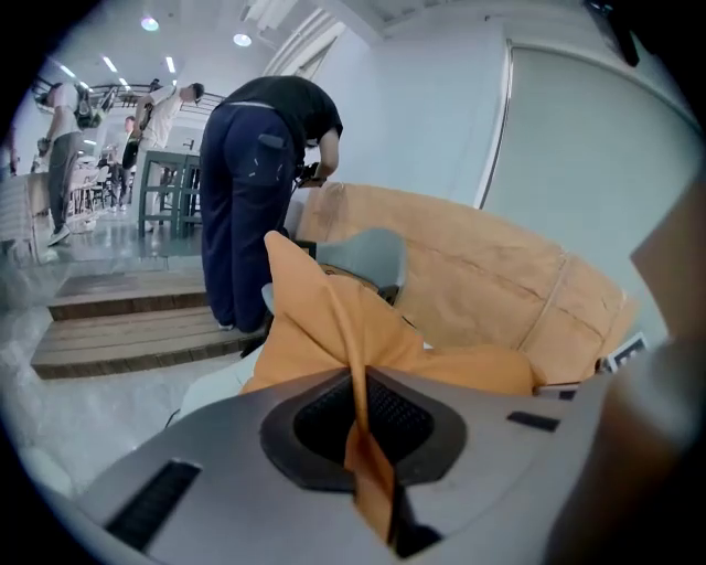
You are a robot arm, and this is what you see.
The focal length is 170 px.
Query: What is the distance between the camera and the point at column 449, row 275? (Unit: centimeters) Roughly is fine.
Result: About 65 centimeters.
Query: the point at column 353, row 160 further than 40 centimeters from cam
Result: yes
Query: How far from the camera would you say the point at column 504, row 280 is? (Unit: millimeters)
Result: Somewhere near 503 millimeters.
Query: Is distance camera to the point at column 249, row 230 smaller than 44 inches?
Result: yes
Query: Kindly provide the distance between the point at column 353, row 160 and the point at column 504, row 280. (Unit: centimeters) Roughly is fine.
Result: That's roughly 116 centimeters.
